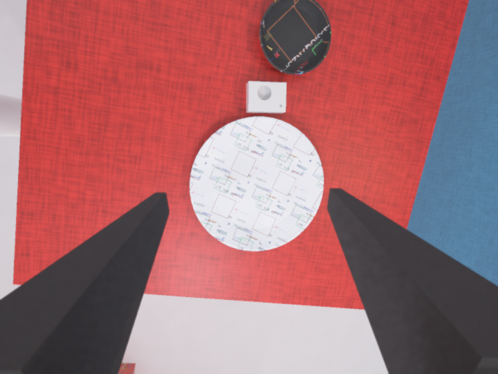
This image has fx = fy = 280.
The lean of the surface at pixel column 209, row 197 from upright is 70 deg.
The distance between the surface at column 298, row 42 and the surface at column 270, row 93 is 9.6 centimetres.
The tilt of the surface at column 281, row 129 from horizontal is 25 deg.
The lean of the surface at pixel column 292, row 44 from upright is 90 deg.
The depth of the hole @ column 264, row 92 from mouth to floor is 1.0 centimetres.
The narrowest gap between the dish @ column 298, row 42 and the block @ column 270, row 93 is 1.4 centimetres.
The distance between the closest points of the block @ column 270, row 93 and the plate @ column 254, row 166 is 0.8 centimetres.
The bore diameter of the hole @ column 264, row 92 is 2.2 centimetres.
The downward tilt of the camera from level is 76 deg.
